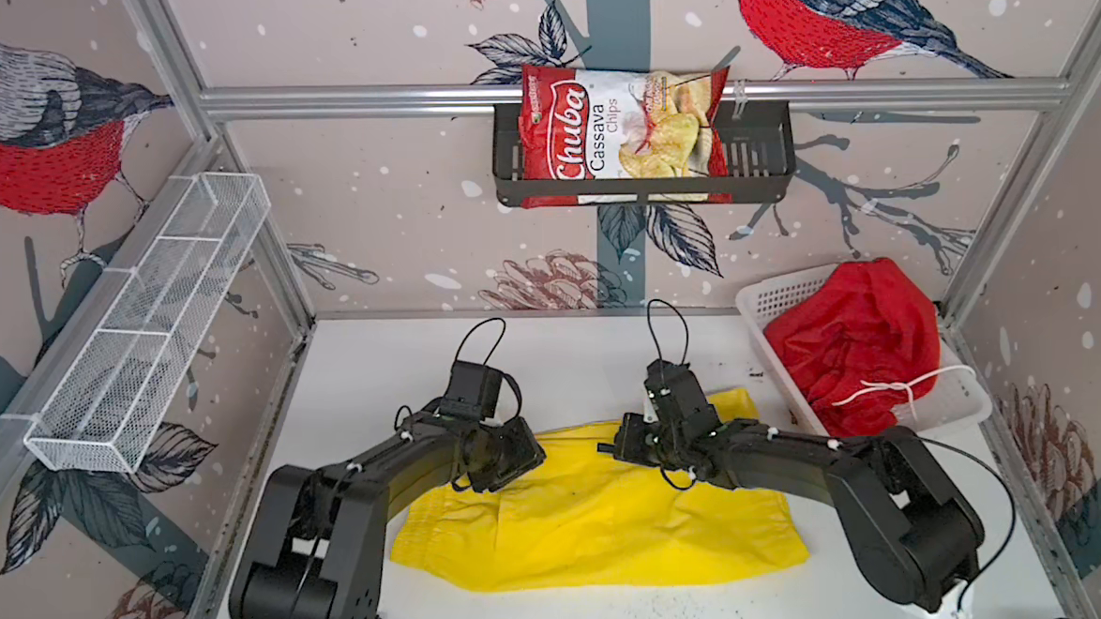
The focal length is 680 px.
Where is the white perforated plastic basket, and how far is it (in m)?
(764, 296), 1.154 m
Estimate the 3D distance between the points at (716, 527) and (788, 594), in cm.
12.5
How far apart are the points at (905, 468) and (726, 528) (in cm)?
35.7
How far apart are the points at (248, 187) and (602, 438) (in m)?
0.604
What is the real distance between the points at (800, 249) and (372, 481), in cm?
91.5
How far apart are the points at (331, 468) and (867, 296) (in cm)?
79.4
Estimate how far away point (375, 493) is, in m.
0.518
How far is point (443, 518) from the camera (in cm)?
92.8
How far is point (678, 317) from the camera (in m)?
0.931
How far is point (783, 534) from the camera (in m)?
0.932
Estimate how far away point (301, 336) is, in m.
1.294
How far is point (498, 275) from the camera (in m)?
1.240
